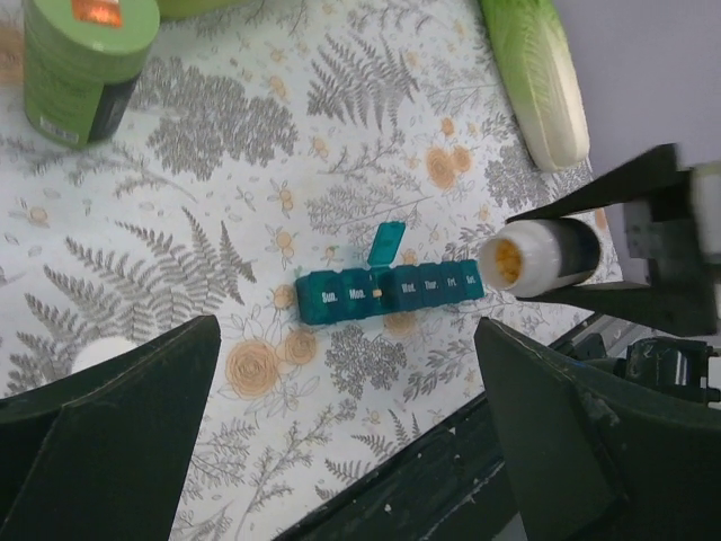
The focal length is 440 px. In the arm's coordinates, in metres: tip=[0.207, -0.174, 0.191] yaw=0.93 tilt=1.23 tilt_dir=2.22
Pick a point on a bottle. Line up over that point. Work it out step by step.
Bottle: pixel (534, 258)
Where the gripper would land: (181, 354)
Offset right in the image ~ 0.147 m
Offset up in the image ~ 0.055 m
Image right, in the arm's axes = (cos(yaw), sin(yaw)) = (cos(0.93), sin(0.93)) = (0.598, 0.802)
Image up, in the arm's axes = (-sin(yaw), cos(yaw)) = (-0.802, 0.598)
Move = offset right * image right + offset up * image up = 0.147 * (0.598, 0.802) + 0.055 * (-0.802, 0.598) = (0.044, 0.151) m
New position = tip + move = (0.207, -0.174) + (0.044, 0.151) = (0.251, -0.023) m
Length of the move = sqrt(0.044**2 + 0.151**2) = 0.157 m
Lined up to begin with (within 0.02 m)? 0.157 >= 0.02, so no
